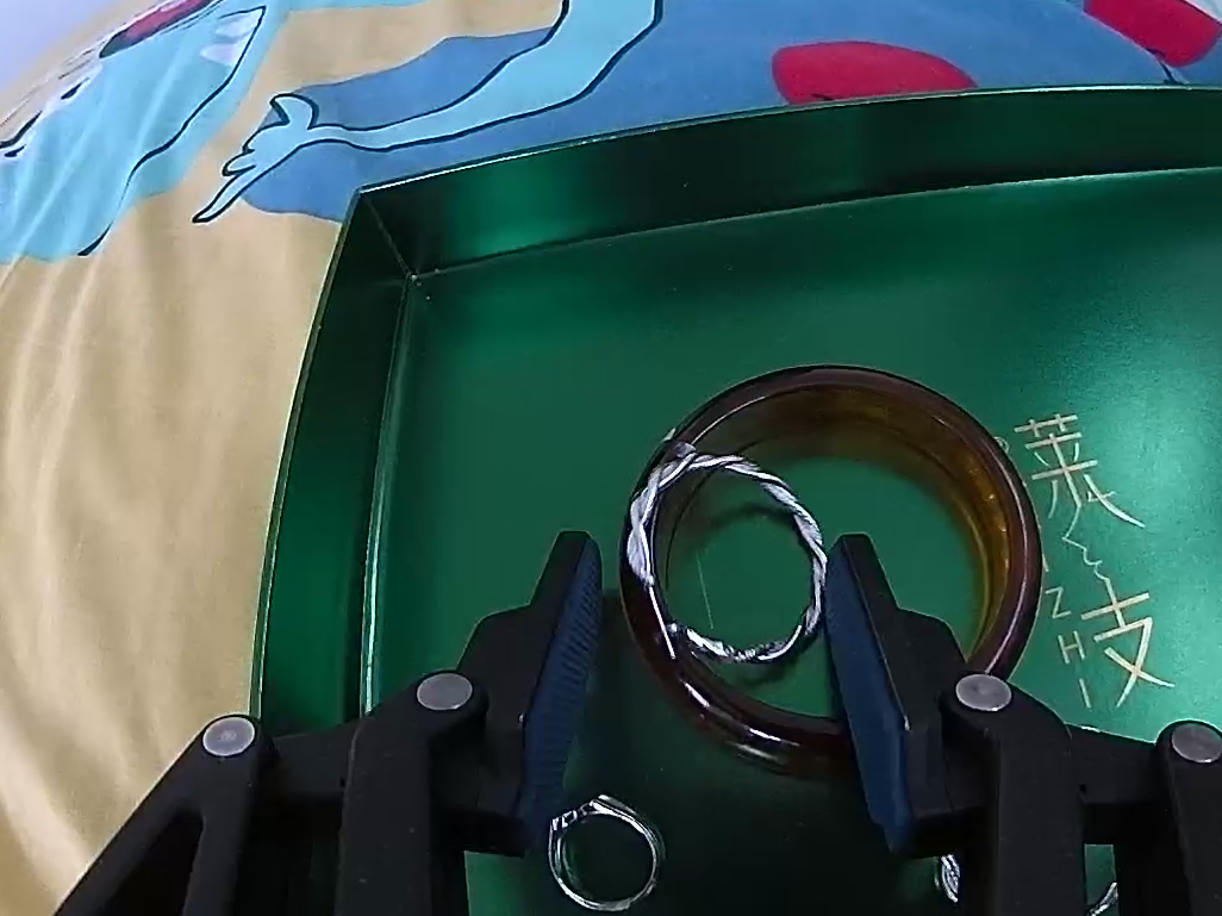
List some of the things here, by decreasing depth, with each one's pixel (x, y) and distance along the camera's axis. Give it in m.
brown glass bangle: [867, 413], 0.142 m
silver ring: [681, 459], 0.134 m

